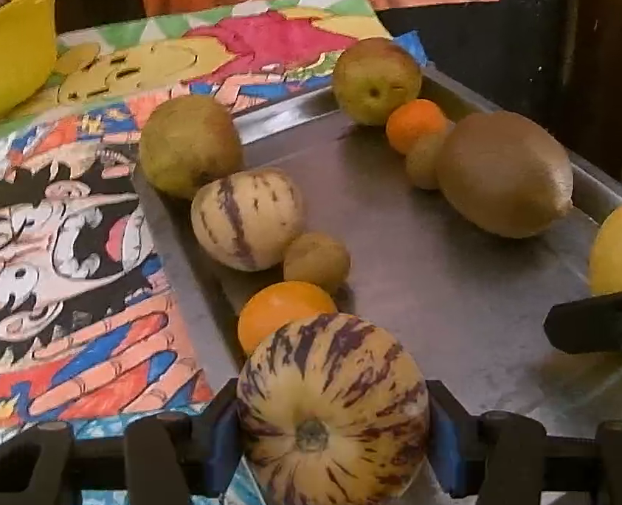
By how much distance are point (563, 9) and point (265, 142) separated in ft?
2.715

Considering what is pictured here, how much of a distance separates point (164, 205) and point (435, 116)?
148 mm

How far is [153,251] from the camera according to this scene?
10.47 inches

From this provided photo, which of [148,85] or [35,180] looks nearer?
[35,180]

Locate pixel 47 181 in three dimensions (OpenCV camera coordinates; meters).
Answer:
(-0.175, -0.047, 0.332)

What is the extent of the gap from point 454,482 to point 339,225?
0.572 ft

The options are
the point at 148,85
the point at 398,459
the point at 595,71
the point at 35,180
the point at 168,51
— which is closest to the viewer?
the point at 398,459

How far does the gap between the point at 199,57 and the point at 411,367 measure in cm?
43.2

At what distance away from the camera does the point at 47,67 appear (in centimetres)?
45.0

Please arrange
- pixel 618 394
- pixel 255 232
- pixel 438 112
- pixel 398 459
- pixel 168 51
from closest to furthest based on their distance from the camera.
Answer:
1. pixel 398 459
2. pixel 618 394
3. pixel 255 232
4. pixel 438 112
5. pixel 168 51

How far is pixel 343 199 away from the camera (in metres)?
0.276

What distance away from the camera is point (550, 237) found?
0.233 metres

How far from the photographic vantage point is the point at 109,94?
428 mm

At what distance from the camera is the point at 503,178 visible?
0.215m

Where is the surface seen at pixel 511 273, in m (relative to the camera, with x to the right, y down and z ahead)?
(0.084, 0.009, 0.220)

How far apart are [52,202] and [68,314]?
0.106 meters

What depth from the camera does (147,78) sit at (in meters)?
0.452

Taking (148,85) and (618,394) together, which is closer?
(618,394)

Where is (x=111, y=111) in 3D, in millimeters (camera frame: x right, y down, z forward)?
(-146, -103, 372)

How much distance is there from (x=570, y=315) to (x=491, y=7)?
87.8 centimetres

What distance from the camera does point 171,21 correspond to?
0.557 m

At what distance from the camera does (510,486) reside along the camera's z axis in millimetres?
72

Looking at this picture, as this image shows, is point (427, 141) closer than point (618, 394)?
No
